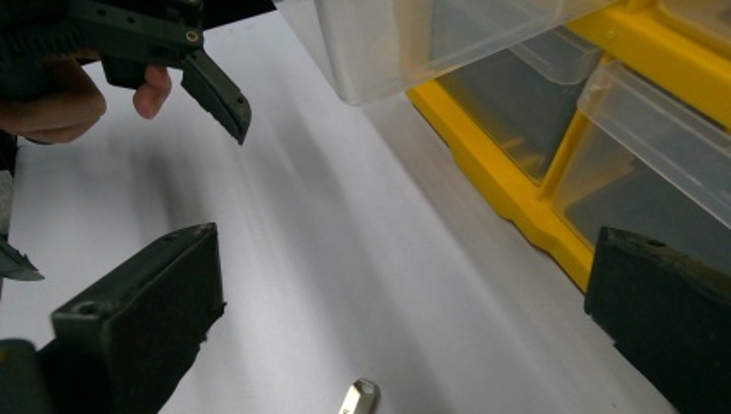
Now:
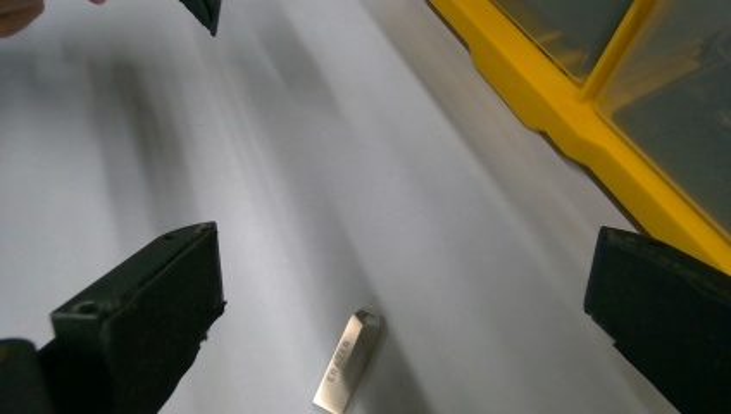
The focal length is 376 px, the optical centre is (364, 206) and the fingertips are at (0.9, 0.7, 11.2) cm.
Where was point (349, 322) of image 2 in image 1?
[349, 392]
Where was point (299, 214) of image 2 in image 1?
[305, 292]
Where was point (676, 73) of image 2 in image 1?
[615, 175]
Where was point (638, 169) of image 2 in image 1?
[588, 257]
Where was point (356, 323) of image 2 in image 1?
[354, 393]
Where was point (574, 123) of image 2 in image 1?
[534, 217]
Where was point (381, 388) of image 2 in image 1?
out of view
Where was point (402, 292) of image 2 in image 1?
[395, 363]
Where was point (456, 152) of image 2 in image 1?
[440, 237]
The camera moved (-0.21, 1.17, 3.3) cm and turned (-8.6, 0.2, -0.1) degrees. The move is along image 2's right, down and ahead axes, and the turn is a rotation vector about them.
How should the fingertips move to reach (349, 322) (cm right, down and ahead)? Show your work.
Match in image 1: (349, 392)
Lens distortion: small
With the camera's turn undone = (349, 392) rotated by (8.6, -0.2, 0.1) degrees = (348, 326)
Shift in y = 326 - 322 = 4 px, too small to triangulate
Estimated depth ≈ 14.6 cm
Right of the camera = (x - centre x) · depth / focal length = (349 - 364) · 14.6 / 376 = -0.6 cm
Down from the camera = (y - centre y) · depth / focal length = (322 - 206) · 14.6 / 376 = 4.5 cm
From the fingertips = (right, down, depth) - fingertips = (-0.6, 4.5, 14.6) - (0.9, 0.7, 11.2) = (-1.5, 3.8, 3.4) cm
If I closed now, would that point be between the fingertips? no
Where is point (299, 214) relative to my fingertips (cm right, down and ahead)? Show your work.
Match in image 1: (305, 292)
Lens distortion: small
With the camera's turn undone = (305, 292) rotated by (8.6, -0.2, 0.1) degrees = (305, 234)
Shift in y = 234 - 214 = 20 px
Pixels from centre = 234 - 206 = 28 px
Depth = (focal length · move down - pixels from centre · move ahead) / shift = (376 · 1.17 - 28 · 3.3) / 20 = (439.92 - 92.4) / 20 = 347.52 / 20 = 17.4 cm
Right of the camera = (x - centre x) · depth / focal length = (299 - 364) · 17.4 / 376 = -3.0 cm
Down from the camera = (y - centre y) · depth / focal length = (214 - 206) · 17.4 / 376 = 0.4 cm
From the fingertips = (right, down, depth) - fingertips = (-3.0, 0.4, 17.4) - (0.9, 0.7, 11.2) = (-3.9, -0.3, 6.2) cm
If I closed now, would that point be between the fingertips? no
